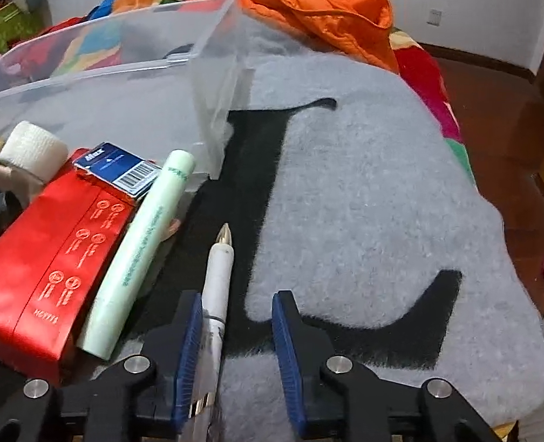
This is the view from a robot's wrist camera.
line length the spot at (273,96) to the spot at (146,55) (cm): 14.2
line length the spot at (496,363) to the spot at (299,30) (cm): 46.2
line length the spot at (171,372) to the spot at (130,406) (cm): 1.5
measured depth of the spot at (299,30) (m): 0.427
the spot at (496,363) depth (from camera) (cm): 12.0
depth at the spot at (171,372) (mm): 74
